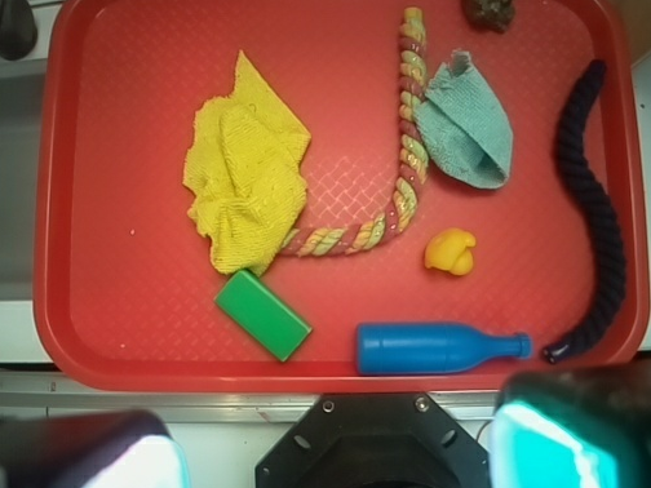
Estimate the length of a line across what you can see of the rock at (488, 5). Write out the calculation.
Physical span ≈ 3.5 cm
Endpoints: (462, 3), (513, 7)
Span in pixels = √((513 − 462)² + (7 − 3)²) = 51 px
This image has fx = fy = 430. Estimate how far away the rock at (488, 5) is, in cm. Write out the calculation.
Distance = focal length × physical span / span in pixels = 430 × 3.5 / 51 = 29.5 cm
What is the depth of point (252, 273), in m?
0.277
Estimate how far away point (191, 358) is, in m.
0.281
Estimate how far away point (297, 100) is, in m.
0.293
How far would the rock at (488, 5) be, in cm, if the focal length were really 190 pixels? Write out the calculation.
Distance = focal length × physical span / span in pixels = 190 × 3.5 / 51 = 13.0 cm
